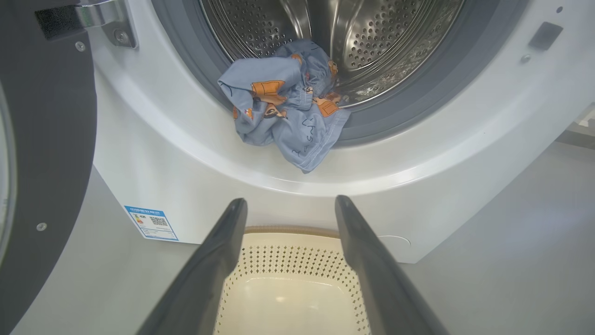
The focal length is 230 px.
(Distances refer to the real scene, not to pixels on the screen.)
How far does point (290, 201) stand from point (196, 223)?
0.188 metres

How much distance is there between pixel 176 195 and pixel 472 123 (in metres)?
0.414

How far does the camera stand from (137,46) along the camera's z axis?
21.6cm

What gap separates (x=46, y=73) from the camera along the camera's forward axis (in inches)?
5.87

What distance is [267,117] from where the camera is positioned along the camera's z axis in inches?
9.37

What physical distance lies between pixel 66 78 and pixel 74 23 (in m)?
0.043

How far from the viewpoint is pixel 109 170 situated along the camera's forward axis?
0.315 m

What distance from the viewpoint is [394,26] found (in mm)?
500

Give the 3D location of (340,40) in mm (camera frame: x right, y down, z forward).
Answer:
(107, -290, 530)

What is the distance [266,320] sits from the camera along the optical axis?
0.402m

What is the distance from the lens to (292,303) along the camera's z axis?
0.427 metres

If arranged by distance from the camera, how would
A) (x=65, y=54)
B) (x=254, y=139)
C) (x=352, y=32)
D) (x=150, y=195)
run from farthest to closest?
(x=352, y=32), (x=150, y=195), (x=254, y=139), (x=65, y=54)

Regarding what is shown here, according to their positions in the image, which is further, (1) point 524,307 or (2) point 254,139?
(1) point 524,307

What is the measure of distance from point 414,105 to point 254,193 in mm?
242

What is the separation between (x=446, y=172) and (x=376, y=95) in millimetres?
138

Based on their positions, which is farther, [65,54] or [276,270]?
[276,270]

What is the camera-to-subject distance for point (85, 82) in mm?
183

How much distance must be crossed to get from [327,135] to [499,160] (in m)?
0.218

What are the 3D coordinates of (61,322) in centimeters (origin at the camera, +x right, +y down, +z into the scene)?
(-39.6, 26.8, 35.6)

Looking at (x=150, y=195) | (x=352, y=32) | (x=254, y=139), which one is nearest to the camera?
(x=254, y=139)

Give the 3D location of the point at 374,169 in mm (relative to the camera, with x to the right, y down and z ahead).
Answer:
(110, 8, 317)

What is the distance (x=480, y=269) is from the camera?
19.96 inches
